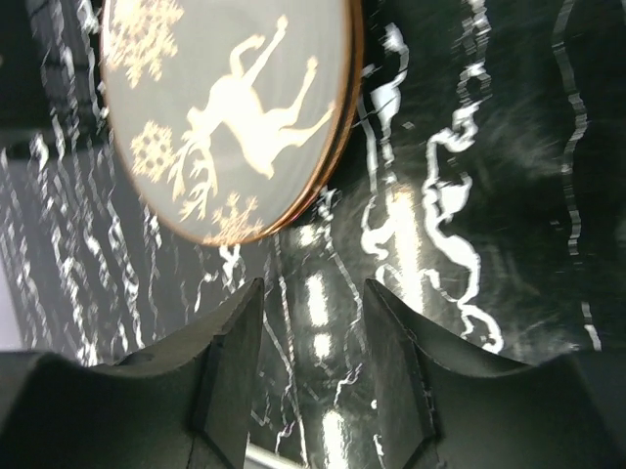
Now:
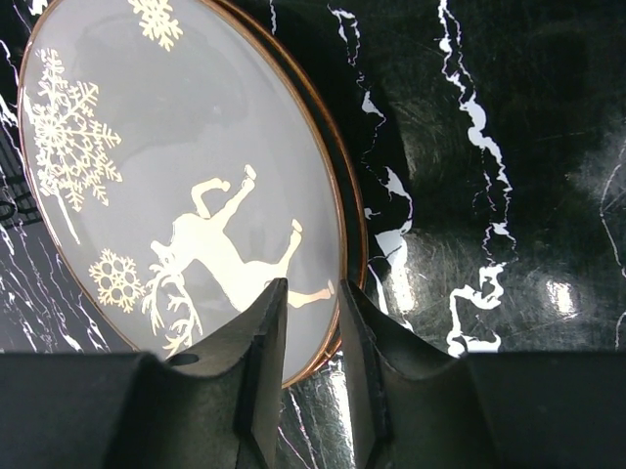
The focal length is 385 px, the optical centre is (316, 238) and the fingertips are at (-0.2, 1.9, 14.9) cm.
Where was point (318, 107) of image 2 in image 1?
out of view
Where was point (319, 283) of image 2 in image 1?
[322, 111]
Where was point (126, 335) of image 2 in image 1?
[149, 203]
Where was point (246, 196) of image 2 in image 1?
[276, 47]
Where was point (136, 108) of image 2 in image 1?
out of view
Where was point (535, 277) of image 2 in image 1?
[501, 113]
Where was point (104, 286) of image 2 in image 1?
[140, 158]
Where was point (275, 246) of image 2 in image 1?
[292, 90]
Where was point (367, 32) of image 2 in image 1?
out of view
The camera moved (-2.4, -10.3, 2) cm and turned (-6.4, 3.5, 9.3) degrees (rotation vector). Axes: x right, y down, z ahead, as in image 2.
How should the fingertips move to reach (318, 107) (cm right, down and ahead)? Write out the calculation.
Match in image 1: out of view, so can't triangulate
Depth ~ 13.0 cm
Right of the camera = (x - centre x) * depth / focal length = (318 - 316) * 13.0 / 385 = 0.1 cm
Down from the camera = (y - centre y) * depth / focal length = (107 - 238) * 13.0 / 385 = -4.4 cm
From the fingertips = (right, down, depth) - fingertips = (0.1, -4.4, 13.0) - (-0.2, 1.9, 14.9) = (0.3, -6.3, -1.9) cm
Is that point where the fingertips would close? no
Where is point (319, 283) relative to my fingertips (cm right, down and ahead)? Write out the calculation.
Match in image 1: (322, 111)
Lens distortion: small
With the camera's turn undone = (322, 111) rotated by (6.4, -3.5, -9.3) degrees = (273, 64)
Shift in y = 64 - 283 = -219 px
Pixels from centre = 64 - 238 = -174 px
Depth = (focal length * move down - pixels from centre * move ahead) / shift = (385 * (-10.3) - (-174) * 2) / (-219) = (-3965.5 - (-348)) / (-219) = -3617.5 / (-219) = 16.5 cm
Right of the camera = (x - centre x) * depth / focal length = (319 - 316) * 16.5 / 385 = 0.1 cm
Down from the camera = (y - centre y) * depth / focal length = (283 - 238) * 16.5 / 385 = 1.9 cm
From the fingertips = (right, down, depth) - fingertips = (0.1, 1.9, 16.5) - (-0.2, 1.9, 14.9) = (0.3, 0.0, 1.6) cm
Is that point where the fingertips would close? maybe
